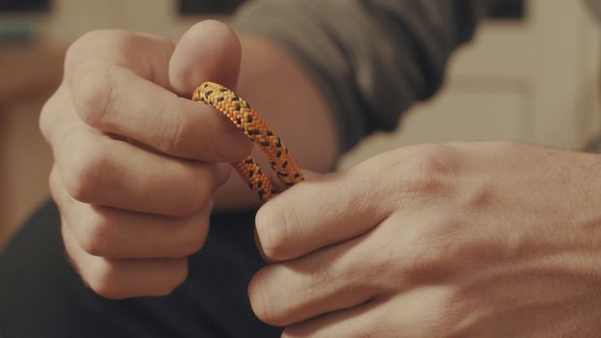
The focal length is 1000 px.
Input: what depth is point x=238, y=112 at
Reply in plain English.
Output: Point x=238, y=112 has a depth from the camera of 32 cm.
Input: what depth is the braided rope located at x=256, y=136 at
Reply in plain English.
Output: The braided rope located at x=256, y=136 has a depth from the camera of 32 cm.
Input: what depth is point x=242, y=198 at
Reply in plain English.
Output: Point x=242, y=198 has a depth from the camera of 45 cm.
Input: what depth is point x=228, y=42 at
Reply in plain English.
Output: Point x=228, y=42 has a depth from the camera of 33 cm.
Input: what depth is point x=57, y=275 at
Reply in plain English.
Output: Point x=57, y=275 has a depth from the camera of 41 cm.
